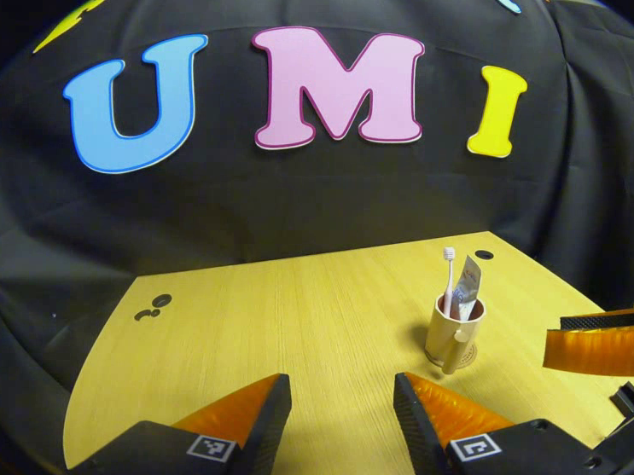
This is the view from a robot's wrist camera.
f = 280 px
depth reading for the cup at (x=452, y=338) (inches): 11.6
measured depth of the surface at (x=152, y=190) (inches): 19.1
the cup at (x=452, y=338) to the surface at (x=165, y=88) straight line (inches): 26.0
the surface at (x=165, y=88) distance to camera (inches): 15.0
